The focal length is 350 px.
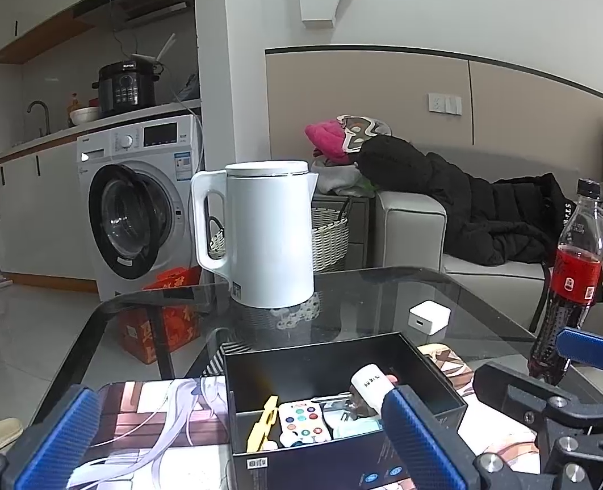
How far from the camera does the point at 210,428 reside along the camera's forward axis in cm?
28.5

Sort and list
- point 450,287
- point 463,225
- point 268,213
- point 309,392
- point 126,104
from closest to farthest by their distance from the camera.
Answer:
point 309,392
point 268,213
point 450,287
point 463,225
point 126,104

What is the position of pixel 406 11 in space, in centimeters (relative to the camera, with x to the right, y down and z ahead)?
(59.8, -121.3, 146.1)

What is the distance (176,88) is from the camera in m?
1.706

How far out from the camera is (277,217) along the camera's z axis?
20.42 inches

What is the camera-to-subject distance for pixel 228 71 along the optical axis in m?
1.159

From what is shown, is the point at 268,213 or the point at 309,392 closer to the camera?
the point at 309,392

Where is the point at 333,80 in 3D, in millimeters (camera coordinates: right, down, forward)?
(183, -821, 1608)

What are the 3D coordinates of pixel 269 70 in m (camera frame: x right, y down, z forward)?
(-0.130, -0.906, 1.640)

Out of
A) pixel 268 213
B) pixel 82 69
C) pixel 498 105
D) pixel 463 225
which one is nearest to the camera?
pixel 268 213

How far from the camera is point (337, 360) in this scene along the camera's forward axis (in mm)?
315

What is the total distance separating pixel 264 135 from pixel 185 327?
52.10 inches

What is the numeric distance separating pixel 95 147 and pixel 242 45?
0.764m

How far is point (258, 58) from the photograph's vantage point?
1.496m

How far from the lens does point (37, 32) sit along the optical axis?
142.3 centimetres

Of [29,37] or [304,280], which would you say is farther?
[29,37]

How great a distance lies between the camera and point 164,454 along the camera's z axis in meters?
0.246

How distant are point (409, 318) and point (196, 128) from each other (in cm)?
106.9

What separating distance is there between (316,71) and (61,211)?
1.504m

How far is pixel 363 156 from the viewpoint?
47.86 inches

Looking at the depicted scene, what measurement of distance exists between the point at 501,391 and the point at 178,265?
1361 millimetres

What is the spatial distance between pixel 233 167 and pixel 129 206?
1017 millimetres

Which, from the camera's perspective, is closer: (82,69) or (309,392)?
(309,392)
